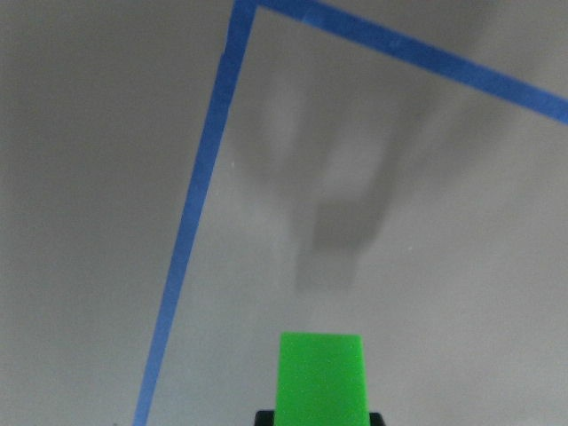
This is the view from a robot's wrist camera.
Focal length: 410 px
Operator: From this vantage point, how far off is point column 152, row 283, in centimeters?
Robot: 25.7 centimeters
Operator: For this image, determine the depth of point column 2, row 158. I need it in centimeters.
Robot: 21.5 centimeters
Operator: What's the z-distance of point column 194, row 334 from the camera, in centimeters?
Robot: 27.8 centimeters
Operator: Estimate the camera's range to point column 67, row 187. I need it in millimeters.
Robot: 223 millimeters
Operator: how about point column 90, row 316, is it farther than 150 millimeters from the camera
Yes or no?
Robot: yes
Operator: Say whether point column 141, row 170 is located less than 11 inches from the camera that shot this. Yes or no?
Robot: yes
